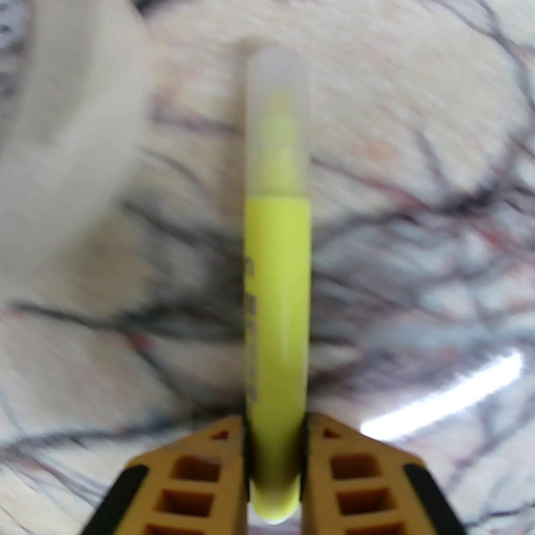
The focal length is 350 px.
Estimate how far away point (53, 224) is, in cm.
6.2
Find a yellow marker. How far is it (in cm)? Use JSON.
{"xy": [277, 240], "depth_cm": 7.3}
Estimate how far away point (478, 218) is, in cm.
8.6
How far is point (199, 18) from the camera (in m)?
0.080
